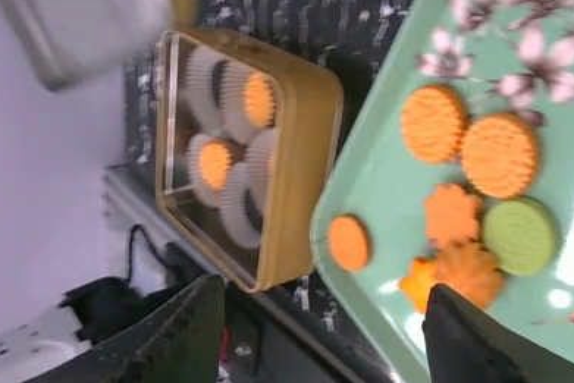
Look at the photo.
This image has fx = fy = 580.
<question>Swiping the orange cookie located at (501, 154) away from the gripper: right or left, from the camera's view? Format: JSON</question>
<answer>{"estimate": "right"}</answer>
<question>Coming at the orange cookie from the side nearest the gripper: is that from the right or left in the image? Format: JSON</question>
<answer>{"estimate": "left"}</answer>
